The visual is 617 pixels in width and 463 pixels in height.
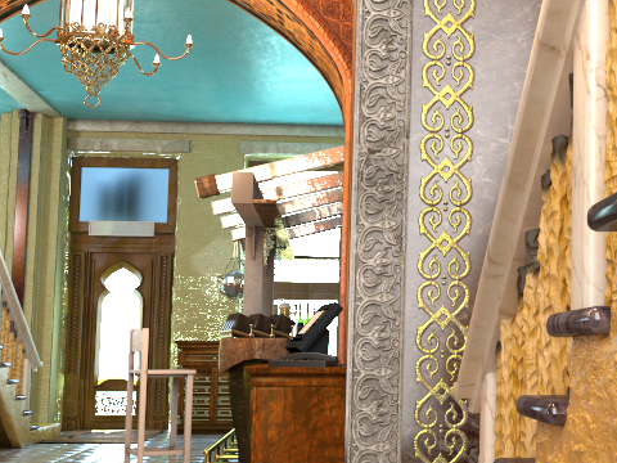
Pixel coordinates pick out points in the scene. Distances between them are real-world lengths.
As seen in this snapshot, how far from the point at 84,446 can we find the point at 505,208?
10895 millimetres

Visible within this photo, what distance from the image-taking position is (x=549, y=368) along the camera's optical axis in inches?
115

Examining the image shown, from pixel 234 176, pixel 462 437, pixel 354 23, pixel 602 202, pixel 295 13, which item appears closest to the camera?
pixel 602 202

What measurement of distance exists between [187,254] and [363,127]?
1130cm

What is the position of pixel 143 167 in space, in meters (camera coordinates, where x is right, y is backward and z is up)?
(-2.36, -16.37, 0.91)

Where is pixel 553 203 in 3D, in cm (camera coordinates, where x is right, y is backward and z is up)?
(64, -282, 7)

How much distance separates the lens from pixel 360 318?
4.89 m

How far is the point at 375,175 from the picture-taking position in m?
4.98

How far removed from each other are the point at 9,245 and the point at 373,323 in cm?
1154

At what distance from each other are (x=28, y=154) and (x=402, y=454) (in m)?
11.7

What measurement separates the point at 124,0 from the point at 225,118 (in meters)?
8.51

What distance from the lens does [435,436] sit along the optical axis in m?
4.92

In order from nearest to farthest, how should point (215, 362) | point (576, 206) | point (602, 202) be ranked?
point (602, 202) < point (576, 206) < point (215, 362)

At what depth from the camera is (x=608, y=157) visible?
2.26 meters

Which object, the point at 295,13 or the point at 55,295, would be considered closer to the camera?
the point at 295,13

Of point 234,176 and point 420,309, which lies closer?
point 420,309

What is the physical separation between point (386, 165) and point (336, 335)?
11190 mm

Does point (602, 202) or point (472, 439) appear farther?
point (472, 439)

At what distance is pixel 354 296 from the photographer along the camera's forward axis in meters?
4.91

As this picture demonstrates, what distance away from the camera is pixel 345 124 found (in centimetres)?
915

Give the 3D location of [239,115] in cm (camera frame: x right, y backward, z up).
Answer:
(-95, -1568, 163)

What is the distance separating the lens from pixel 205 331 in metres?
16.0

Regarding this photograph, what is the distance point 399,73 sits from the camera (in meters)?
5.02
